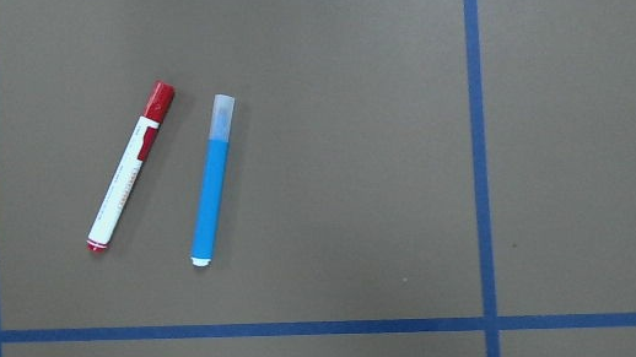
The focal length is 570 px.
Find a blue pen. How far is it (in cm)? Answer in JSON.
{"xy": [201, 254], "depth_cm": 43.2}
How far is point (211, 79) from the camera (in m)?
0.45
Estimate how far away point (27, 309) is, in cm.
45.9
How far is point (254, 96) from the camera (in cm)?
44.4
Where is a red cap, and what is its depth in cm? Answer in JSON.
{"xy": [161, 98], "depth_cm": 44.1}
